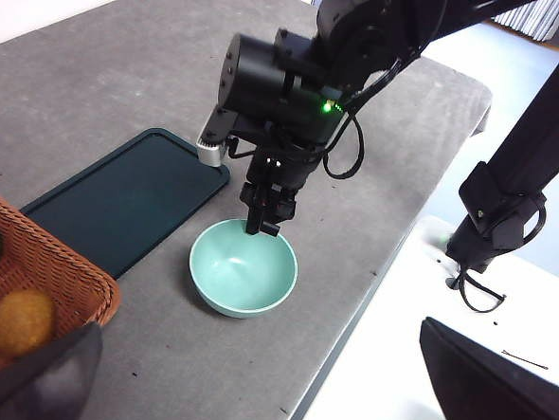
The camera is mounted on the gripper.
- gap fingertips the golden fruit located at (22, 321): 0.375 m
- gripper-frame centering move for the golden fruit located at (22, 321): left by 0.231 m, down by 0.157 m
